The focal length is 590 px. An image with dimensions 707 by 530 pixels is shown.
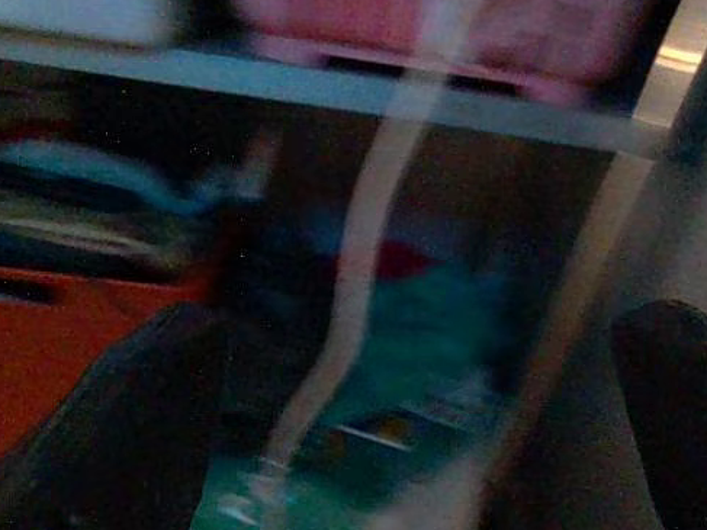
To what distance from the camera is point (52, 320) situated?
14.56 inches

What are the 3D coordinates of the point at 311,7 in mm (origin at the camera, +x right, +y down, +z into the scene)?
(-22, -134, 312)

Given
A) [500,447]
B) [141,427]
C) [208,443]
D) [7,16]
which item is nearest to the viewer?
[141,427]

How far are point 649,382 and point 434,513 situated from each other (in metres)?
0.392

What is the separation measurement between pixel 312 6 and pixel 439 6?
0.066 metres

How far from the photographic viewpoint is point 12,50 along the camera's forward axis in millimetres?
346

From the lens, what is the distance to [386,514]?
41.8 cm

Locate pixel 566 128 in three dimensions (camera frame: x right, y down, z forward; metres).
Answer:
(0.123, -0.078, 0.335)

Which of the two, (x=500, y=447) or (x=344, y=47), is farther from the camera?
(x=500, y=447)

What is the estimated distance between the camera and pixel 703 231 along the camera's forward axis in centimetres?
35.1

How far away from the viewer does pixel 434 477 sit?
45.8cm

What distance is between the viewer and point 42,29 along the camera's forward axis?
1.052ft

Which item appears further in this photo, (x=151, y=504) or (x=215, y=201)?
(x=215, y=201)

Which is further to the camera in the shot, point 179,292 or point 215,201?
point 215,201

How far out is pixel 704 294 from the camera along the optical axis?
342mm

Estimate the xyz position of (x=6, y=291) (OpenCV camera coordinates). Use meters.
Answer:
(-0.213, 0.016, 0.368)

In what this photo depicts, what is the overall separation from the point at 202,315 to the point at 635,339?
2.68 inches

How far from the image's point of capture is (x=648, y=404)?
0.086m

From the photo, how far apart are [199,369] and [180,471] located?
0.046ft

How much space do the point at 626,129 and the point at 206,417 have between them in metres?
0.317

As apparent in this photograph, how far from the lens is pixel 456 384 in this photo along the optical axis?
1.658 ft

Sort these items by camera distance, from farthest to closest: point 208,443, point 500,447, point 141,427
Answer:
1. point 500,447
2. point 208,443
3. point 141,427

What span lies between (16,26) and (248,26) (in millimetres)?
121
